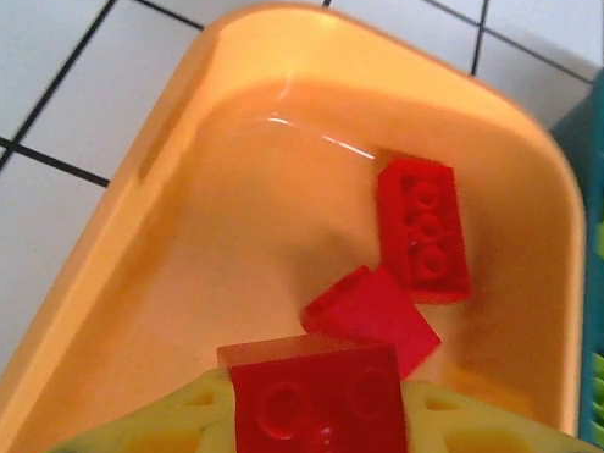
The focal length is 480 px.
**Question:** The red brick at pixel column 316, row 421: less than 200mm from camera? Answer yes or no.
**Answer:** yes

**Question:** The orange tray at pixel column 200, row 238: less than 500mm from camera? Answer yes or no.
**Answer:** yes

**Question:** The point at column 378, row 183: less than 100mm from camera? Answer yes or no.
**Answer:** no

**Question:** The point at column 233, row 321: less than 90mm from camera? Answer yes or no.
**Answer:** no

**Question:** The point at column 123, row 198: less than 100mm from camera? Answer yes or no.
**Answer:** no

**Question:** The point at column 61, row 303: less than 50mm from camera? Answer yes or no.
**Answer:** no

